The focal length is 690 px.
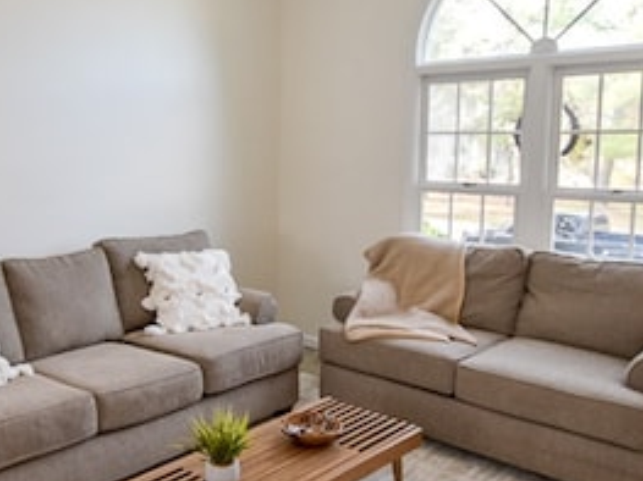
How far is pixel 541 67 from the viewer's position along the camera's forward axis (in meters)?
3.96

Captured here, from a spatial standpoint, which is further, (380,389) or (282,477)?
(380,389)

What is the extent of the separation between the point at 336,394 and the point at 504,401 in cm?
87

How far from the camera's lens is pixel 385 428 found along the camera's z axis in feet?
9.34

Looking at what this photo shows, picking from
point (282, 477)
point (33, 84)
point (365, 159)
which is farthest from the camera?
point (365, 159)

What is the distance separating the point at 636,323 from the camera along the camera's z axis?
138 inches

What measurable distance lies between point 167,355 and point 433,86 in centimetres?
233

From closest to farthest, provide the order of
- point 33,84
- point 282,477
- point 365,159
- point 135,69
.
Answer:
point 282,477, point 33,84, point 135,69, point 365,159

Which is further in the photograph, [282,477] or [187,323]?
[187,323]

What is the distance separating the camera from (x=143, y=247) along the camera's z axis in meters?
3.58

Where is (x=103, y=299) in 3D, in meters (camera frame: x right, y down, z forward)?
(-1.08, 0.29, 3.28)

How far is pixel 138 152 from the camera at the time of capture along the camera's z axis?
12.6 feet

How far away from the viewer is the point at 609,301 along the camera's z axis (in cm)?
356

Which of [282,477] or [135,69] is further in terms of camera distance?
[135,69]

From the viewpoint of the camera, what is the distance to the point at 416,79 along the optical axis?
14.1ft

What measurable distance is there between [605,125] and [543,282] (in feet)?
2.86

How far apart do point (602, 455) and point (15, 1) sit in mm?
3185

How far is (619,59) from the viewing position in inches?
148

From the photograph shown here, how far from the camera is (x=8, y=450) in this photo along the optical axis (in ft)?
7.35

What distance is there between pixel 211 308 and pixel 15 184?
3.86 ft

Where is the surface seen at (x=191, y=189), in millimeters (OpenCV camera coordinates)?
(-836, -327, 4270)

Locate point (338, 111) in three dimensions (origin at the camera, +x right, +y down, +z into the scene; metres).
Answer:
(0.08, -0.86, 4.61)

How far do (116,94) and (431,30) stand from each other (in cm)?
192
